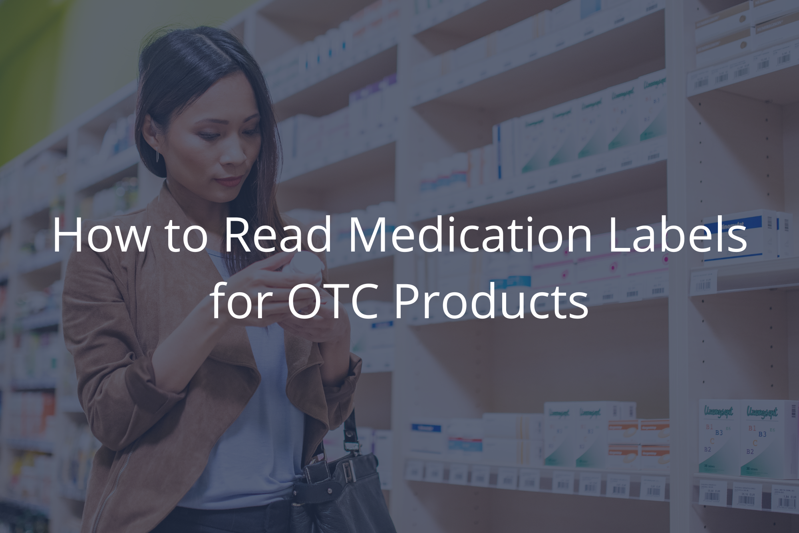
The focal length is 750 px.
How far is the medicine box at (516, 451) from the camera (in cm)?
250.8
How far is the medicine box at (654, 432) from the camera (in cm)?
214.5
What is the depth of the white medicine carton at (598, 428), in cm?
227.9
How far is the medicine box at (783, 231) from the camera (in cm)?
199.1
